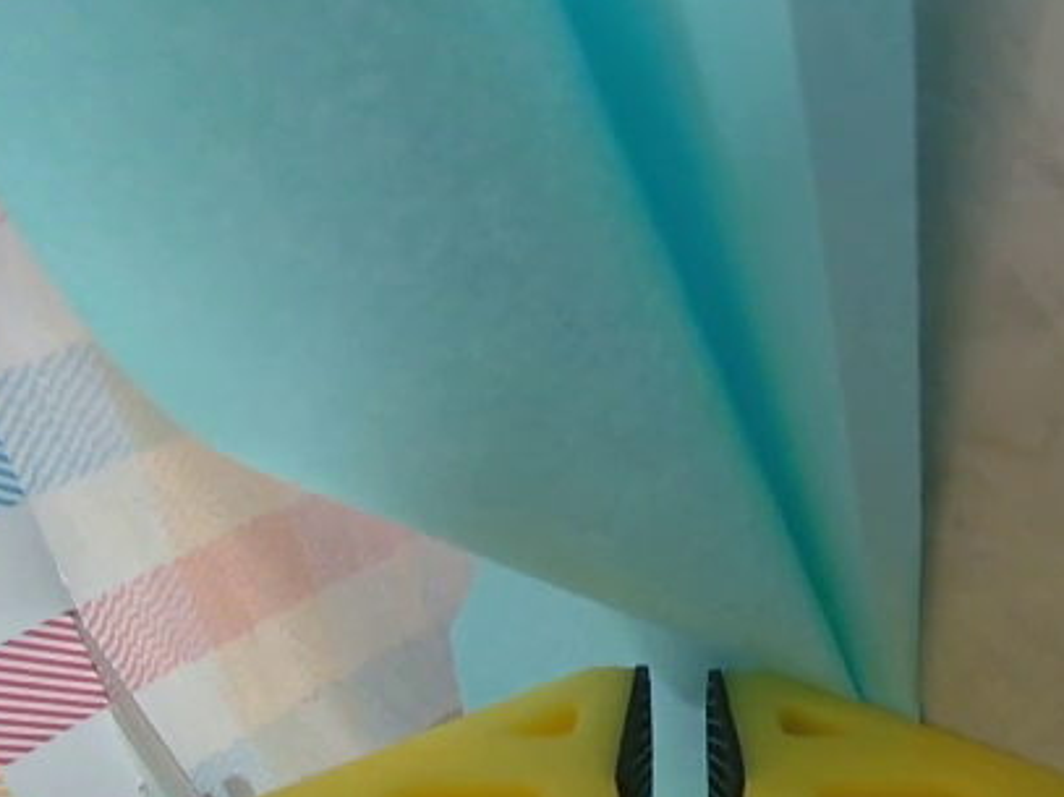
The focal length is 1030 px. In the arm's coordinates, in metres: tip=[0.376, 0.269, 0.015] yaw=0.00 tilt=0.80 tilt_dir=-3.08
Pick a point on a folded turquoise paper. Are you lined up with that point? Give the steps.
Folded turquoise paper: at (445, 226)
Where the gripper would land if lowered straight down: (695, 706)
Gap right in the image ≈ -0.005 m
Gap up in the image ≈ 0.050 m
Image right, in the arm's axes = (cos(yaw), sin(yaw)) = (cos(0.00), sin(0.00)) = (1.000, 0.000)
Image up, in the arm's axes = (-sin(yaw), cos(yaw)) = (0.000, 1.000)
Move = gap right × image right + gap up × image up = -0.005 × (1.000, 0.000) + 0.050 × (0.000, 1.000) = (-0.005, 0.050) m
New position = tip + move = (0.376, 0.269) + (-0.005, 0.050) = (0.371, 0.319) m
Distance to move = √((-0.005)² + 0.050²) = 0.050 m
Lined up (within 0.02 m)? 0.050 ≥ 0.02, so no
